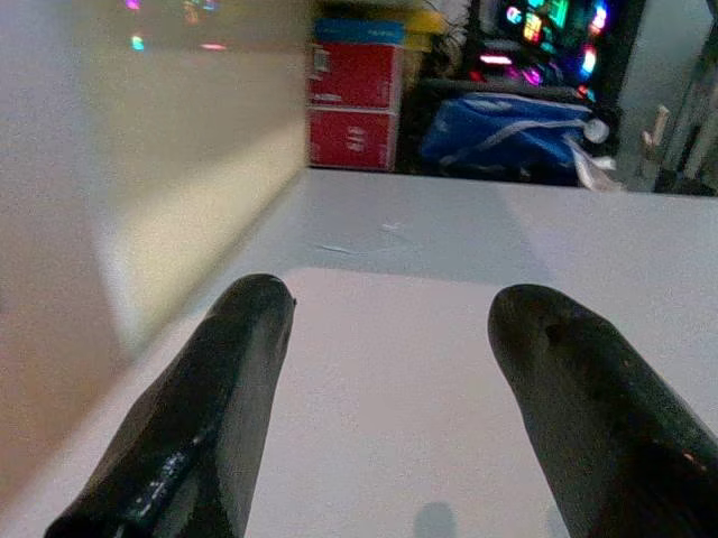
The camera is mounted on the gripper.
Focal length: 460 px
Query: Is pixel (316,248) in excess of 0.71m from the lens? (yes/no)
Result: No.
Query: Is the blue bag at (511,122) in excess of 0.41m from the lens? (yes/no)
Result: Yes.
Query: Is pixel (439,167) in excess of 0.5m from the lens? (yes/no)
Result: Yes.
Query: Is pixel (573,504) in excess of 0.037m from the lens? (yes/no)
Result: Yes.
Query: Is pixel (101,160) in excess of 0.6m from the lens? (yes/no)
Result: No.
Query: Is pixel (383,129) in excess of 1.4m from the lens? (yes/no)
Result: No.
Query: Distance of pixel (573,504) relative to the blue bag at (511,122)? In metres, please. Digits only.
Result: 0.839
